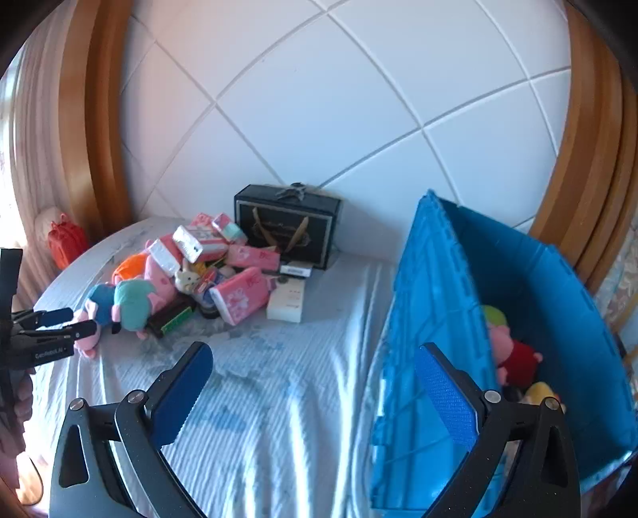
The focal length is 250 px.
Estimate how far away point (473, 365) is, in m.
0.149
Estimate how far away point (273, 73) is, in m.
0.497
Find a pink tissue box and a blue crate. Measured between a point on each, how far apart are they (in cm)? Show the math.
Pink tissue box: at (240, 295), depth ≈ 49.1 cm
Blue crate: at (461, 261), depth ≈ 24.8 cm
Difference in the image plane ≈ 32.9 cm
Depth difference = 49.1 - 24.8 = 24.3 cm
Straight-line distance = √(difference in the image plane² + depth difference²) = √(32.9² + 24.3²) = 40.9 cm
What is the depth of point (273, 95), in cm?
53.8
